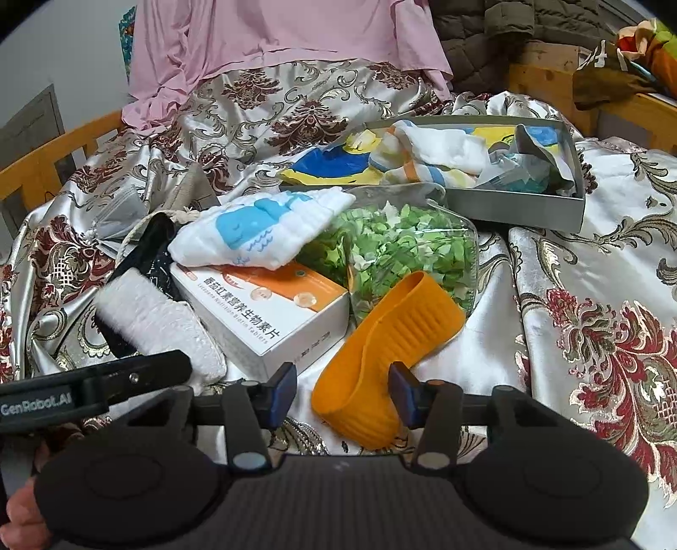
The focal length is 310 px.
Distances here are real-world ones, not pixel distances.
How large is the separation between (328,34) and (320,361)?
1.070 meters

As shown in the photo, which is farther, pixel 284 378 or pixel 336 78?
pixel 336 78

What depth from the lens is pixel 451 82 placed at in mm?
655

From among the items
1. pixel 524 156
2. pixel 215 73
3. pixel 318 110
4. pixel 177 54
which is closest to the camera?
pixel 524 156

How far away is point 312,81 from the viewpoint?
2.045 feet

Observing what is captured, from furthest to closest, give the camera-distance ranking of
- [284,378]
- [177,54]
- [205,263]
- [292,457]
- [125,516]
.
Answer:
[177,54]
[205,263]
[284,378]
[292,457]
[125,516]

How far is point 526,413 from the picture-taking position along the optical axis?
0.074 meters

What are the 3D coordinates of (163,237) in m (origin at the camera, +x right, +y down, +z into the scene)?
(-0.137, -0.044, 0.208)

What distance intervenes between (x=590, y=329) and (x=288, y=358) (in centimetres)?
20.8

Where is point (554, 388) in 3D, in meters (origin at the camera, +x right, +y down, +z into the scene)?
(0.123, 0.055, 0.147)

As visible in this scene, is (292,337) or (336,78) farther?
(336,78)

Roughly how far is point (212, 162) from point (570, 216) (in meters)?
0.561

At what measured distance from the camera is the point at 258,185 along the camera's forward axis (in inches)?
17.05

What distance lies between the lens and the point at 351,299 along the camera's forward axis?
19.8cm

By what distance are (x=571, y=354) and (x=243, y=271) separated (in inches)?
9.14

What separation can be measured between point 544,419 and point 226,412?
0.287ft

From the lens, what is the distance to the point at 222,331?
0.183 m

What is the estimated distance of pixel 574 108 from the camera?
37.6 cm

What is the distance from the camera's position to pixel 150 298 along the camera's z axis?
0.167m

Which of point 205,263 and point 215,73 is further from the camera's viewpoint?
point 215,73

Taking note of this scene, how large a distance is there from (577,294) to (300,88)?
2.306 feet

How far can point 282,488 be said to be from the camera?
4.6cm

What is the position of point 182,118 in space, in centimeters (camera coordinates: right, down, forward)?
(-37.6, -41.3, 58.4)
